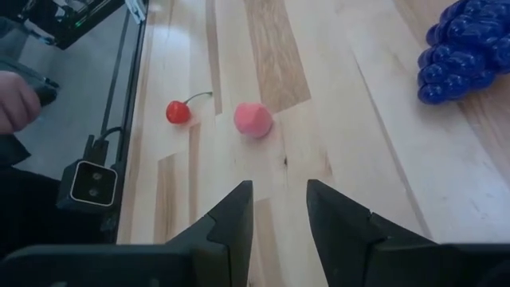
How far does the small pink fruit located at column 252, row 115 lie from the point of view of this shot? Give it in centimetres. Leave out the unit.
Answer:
21.2
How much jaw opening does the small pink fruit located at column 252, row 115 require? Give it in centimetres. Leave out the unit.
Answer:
3.2
